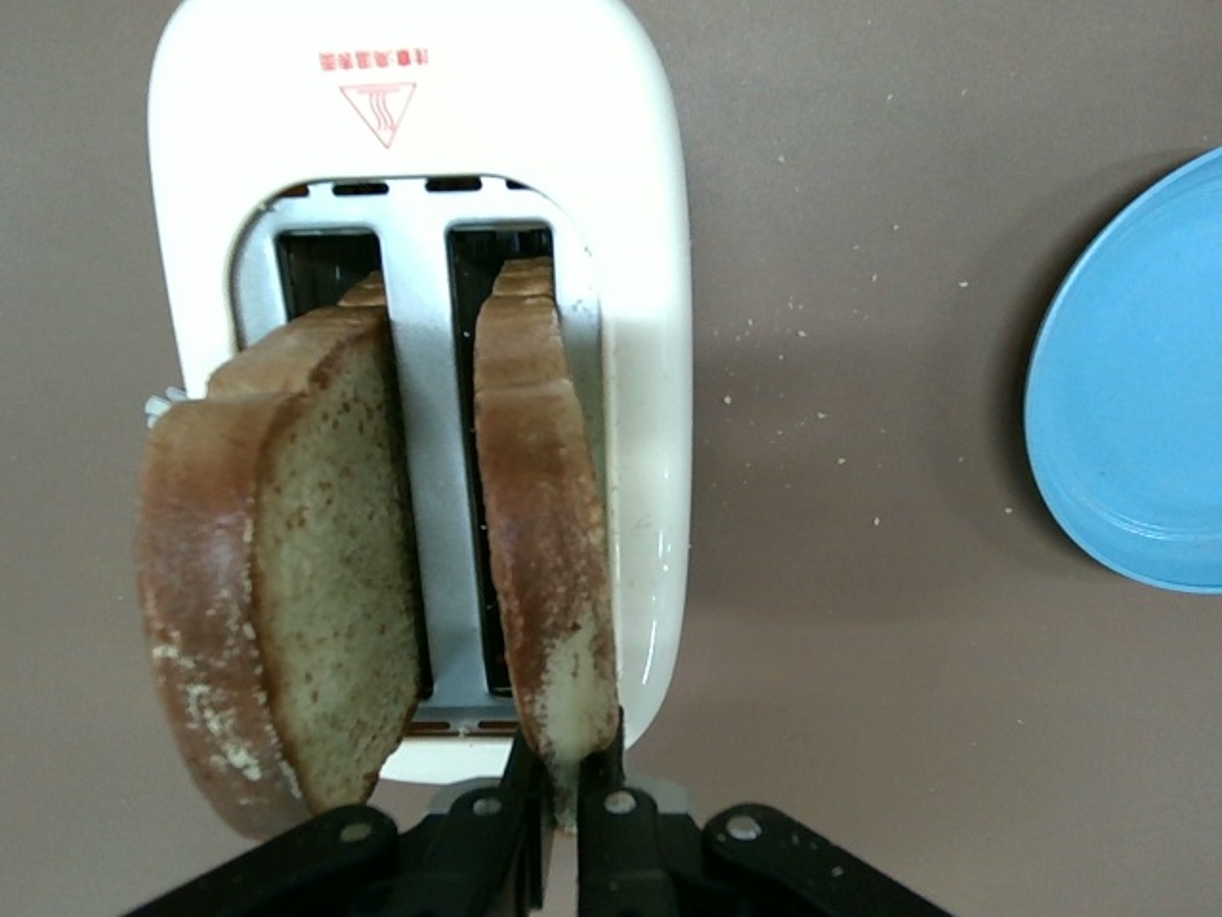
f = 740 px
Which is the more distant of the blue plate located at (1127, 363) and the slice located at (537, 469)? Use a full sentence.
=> Of the blue plate located at (1127, 363) and the slice located at (537, 469), the more remote from the camera is the blue plate.
